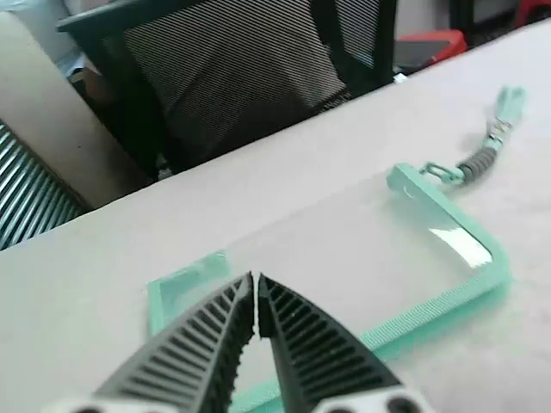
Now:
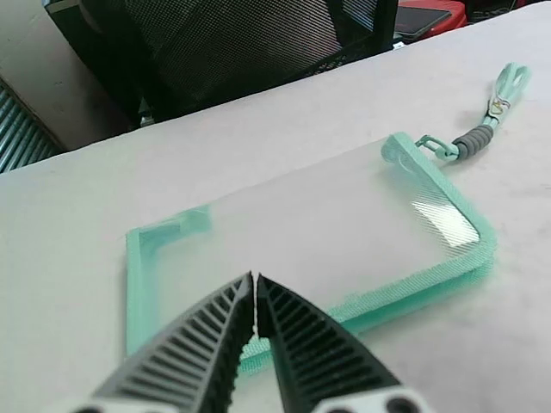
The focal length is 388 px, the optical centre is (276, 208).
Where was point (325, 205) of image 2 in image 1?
[337, 238]
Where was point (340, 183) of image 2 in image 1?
[350, 216]
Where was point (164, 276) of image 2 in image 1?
hidden
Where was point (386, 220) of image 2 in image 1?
[398, 248]
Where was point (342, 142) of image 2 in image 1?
[348, 176]
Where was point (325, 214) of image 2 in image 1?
[337, 248]
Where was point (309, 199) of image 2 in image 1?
[321, 234]
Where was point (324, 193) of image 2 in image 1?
[334, 227]
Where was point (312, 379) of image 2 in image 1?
on the gripper
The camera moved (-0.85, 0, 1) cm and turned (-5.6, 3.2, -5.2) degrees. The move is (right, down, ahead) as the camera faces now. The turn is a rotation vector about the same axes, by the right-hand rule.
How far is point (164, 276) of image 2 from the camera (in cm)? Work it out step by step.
Same point in image 1: hidden, so can't triangulate
Depth by eye ~ 29.8 cm
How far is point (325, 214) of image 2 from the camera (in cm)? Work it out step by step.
Same point in image 1: (337, 248)
Lens distortion: small
Without the rotation = (337, 248) rotated by (5.6, -3.2, 5.2) degrees = (313, 214)
Disparity in x = 313 - 325 = -12 px
Pixels from centre = 313 - 276 = 37 px
Depth = (focal length * move right - pixels from centre * move ahead) / disparity = (388 * (-0.85) - 37 * 1) / (-12) = (-329.8 - 37) / (-12) = -366.8 / (-12) = 30.6 cm
